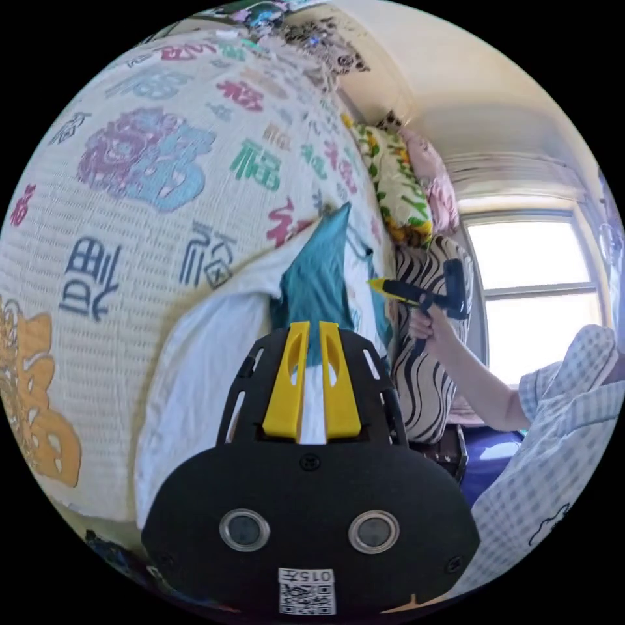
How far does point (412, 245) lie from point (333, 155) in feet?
2.57

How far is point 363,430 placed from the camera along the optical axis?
0.200 ft

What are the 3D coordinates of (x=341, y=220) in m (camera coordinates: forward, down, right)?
(0.383, -0.227, 0.057)

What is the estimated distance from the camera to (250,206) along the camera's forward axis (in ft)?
0.70

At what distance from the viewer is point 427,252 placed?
2.668ft

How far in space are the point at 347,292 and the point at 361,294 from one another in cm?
8.0

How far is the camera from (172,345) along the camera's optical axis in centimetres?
14.1

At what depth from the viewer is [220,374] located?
180 mm

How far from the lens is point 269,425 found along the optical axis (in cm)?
6.1

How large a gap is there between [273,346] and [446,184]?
1318 millimetres

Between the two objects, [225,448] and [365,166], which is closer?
[225,448]

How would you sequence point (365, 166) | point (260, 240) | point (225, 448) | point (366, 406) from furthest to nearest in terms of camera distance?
point (365, 166) → point (260, 240) → point (366, 406) → point (225, 448)

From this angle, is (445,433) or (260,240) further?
(445,433)

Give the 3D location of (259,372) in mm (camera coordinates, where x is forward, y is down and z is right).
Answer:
(83, 25, -27)

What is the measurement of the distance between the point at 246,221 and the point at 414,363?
0.69 meters

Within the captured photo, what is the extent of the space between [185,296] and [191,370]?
7.4cm

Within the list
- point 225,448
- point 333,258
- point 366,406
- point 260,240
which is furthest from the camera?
point 333,258

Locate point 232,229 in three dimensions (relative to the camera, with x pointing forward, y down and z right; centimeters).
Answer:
(19.6, -11.1, -10.4)

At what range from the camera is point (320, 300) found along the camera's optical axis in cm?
31.7

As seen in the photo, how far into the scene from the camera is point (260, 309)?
22.9 centimetres

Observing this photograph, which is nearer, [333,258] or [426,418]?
[333,258]

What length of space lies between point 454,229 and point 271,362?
1.53 m

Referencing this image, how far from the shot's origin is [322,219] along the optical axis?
0.34 meters
